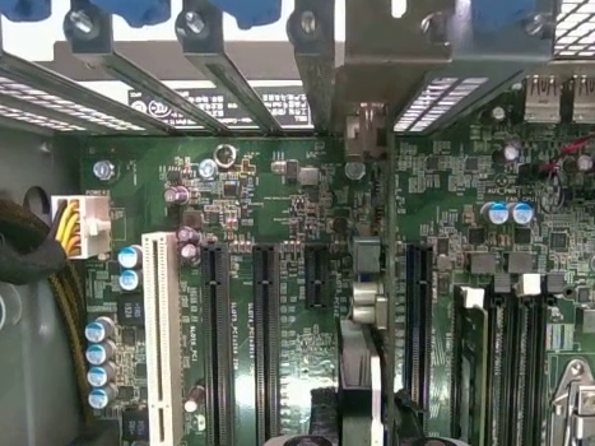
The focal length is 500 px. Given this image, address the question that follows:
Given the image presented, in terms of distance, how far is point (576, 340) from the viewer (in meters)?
0.196

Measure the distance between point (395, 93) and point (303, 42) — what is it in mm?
37

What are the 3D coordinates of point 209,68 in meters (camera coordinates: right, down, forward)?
(-0.018, -0.032, 0.107)

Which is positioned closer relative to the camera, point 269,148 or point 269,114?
point 269,114

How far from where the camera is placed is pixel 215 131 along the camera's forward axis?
20.4 cm

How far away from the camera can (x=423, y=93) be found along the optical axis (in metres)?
0.123

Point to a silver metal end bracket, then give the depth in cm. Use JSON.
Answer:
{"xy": [372, 57], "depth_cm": 9.3}

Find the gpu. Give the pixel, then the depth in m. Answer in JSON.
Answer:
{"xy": [362, 371], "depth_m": 0.136}

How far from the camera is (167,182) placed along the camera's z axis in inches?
8.16

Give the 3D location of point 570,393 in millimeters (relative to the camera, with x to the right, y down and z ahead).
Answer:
(103, 64, 178)

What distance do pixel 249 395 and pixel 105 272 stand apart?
0.077 meters

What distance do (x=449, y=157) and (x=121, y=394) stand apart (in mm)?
166

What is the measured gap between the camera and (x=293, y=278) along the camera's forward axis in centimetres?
20.4

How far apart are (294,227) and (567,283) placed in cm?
11.4

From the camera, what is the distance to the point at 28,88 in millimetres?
124

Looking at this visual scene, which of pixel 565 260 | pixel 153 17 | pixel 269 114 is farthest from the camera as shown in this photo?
pixel 565 260

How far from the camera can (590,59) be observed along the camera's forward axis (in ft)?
0.512

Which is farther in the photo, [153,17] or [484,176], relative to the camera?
[484,176]

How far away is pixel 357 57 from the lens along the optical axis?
0.093 metres
